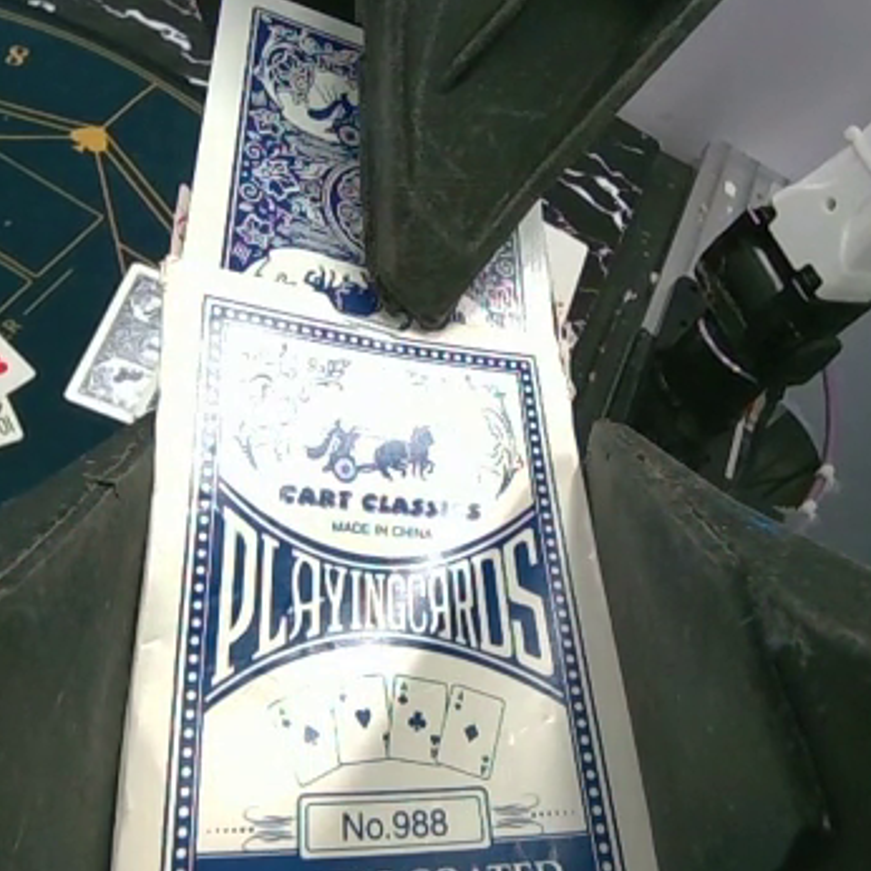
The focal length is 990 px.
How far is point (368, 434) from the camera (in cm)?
13.9
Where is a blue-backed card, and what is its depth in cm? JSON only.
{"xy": [278, 200], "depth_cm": 15.5}
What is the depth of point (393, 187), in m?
0.149
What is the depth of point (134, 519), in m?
0.119
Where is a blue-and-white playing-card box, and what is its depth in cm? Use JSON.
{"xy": [378, 708], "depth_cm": 11.9}
